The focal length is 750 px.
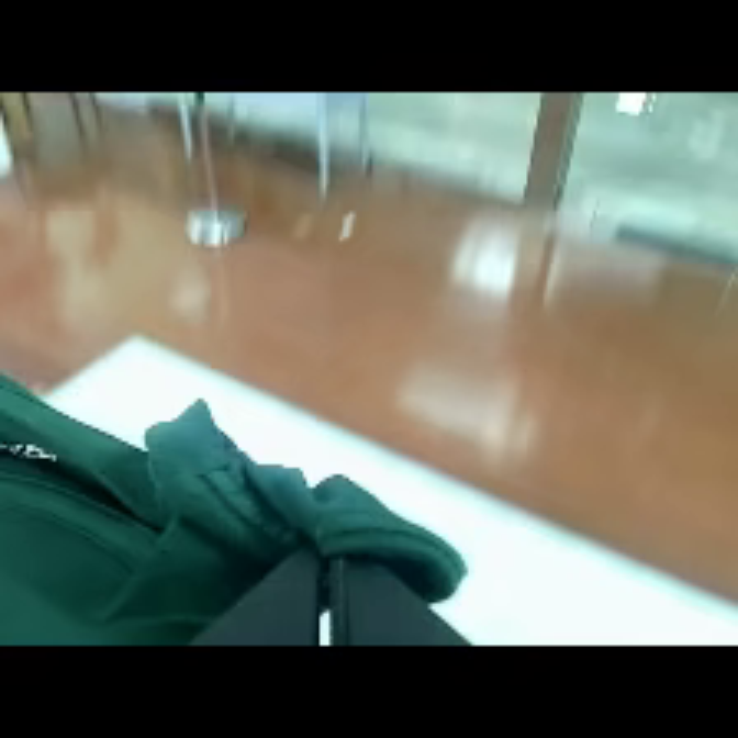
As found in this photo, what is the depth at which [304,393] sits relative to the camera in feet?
4.012

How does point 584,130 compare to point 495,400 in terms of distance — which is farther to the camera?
point 584,130

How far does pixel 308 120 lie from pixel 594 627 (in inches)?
62.92

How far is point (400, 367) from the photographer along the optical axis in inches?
50.88

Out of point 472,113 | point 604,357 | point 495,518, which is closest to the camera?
point 495,518

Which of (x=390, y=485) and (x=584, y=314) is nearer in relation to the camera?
(x=390, y=485)

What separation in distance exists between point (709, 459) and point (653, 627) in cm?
39.1

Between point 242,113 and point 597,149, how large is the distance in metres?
0.959

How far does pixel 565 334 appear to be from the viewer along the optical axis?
137.3 centimetres

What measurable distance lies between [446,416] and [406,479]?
0.217m

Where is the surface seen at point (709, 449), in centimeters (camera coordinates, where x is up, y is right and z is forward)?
(-5.9, 58.2, 113.2)

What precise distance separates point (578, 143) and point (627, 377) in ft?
2.367

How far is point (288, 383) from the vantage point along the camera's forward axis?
1241mm

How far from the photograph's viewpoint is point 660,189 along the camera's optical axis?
1701 millimetres

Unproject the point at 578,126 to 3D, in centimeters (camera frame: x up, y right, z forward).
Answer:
(63.9, 58.1, 170.7)

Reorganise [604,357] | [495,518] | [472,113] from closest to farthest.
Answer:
1. [495,518]
2. [604,357]
3. [472,113]

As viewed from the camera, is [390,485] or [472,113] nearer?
[390,485]

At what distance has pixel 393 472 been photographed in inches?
39.87

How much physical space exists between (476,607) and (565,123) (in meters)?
1.286

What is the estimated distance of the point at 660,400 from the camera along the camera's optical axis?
3.999 ft

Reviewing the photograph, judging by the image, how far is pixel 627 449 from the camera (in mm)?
1134

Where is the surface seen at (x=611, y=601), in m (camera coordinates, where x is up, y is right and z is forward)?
(-0.216, 0.328, 0.854)

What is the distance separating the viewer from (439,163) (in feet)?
6.347
